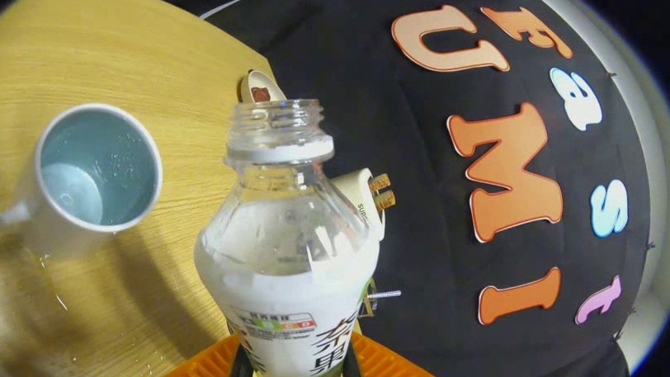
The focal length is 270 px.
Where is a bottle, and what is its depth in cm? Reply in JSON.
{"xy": [286, 250], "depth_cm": 7.3}
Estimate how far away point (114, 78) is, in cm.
23.2
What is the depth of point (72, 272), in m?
0.166
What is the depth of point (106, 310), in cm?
18.4
